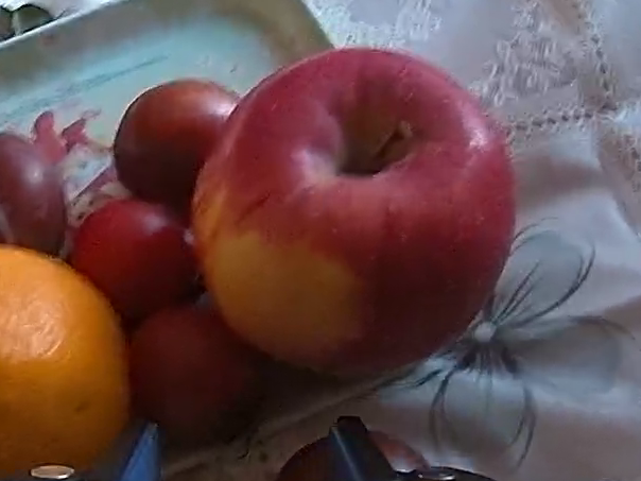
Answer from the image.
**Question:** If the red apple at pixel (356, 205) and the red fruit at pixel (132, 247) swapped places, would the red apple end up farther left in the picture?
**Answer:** yes

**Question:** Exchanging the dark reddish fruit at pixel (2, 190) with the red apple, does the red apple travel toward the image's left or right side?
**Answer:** left

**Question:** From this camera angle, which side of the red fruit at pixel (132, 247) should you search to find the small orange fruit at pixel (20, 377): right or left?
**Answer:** left

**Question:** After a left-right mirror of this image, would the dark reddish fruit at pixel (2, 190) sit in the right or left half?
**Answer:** right

